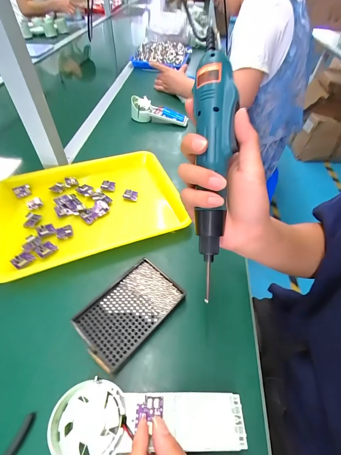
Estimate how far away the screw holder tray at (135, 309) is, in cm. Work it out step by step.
Edge pixels: (166, 275), (89, 353)
Physical span ≈ 15.5 cm
Span in pixels = √((166 − 89)² + (353 − 275)²) = 110 px
Focal length ≈ 230 px
Distance = focal length × physical span / span in pixels = 230 × 15.5 / 110 = 32.4 cm
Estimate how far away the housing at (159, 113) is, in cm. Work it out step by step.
Edge pixels: (131, 110), (188, 118)
Physical span ≈ 17.4 cm
Span in pixels = √((188 − 131)² + (118 − 110)²) = 58 px
Distance = focal length × physical span / span in pixels = 230 × 17.4 / 58 = 69.0 cm
